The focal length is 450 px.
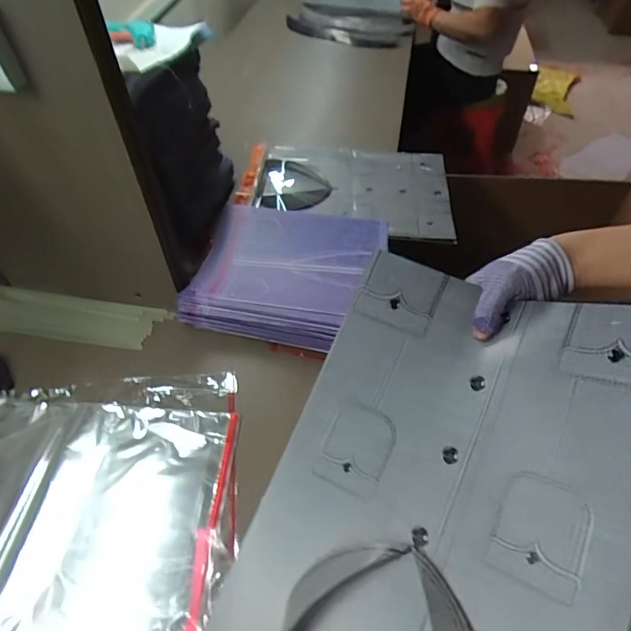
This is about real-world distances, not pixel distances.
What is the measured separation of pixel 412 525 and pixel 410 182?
0.757 metres

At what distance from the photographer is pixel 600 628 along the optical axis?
0.924ft

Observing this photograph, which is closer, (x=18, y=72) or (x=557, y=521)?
(x=557, y=521)

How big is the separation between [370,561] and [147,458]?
0.330 m

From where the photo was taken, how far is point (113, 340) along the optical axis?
2.274 feet

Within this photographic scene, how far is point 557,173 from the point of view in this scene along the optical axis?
2.326 m

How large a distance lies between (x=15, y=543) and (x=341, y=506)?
0.389 m

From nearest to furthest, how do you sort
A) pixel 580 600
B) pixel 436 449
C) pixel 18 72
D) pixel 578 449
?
pixel 580 600 → pixel 578 449 → pixel 436 449 → pixel 18 72

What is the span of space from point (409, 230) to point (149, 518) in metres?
0.629

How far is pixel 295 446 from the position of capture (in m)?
0.429

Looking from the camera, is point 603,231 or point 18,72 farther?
point 18,72

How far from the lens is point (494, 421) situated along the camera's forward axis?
0.375 m

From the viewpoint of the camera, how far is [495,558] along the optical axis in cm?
33.1

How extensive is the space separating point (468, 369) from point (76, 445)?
49.1 cm

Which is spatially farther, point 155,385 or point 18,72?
point 155,385

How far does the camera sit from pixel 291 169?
3.158 ft

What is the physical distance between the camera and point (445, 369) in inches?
16.44

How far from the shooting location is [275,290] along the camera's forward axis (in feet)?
2.263

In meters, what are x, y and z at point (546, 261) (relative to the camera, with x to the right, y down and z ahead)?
(0.213, -0.050, 0.415)

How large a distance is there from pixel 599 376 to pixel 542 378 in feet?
0.135

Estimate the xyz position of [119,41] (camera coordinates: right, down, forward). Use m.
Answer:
(-0.328, -0.458, 0.750)

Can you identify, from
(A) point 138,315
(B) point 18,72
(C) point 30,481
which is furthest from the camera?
(A) point 138,315

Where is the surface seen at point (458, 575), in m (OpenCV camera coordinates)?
(0.107, 0.195, 0.336)
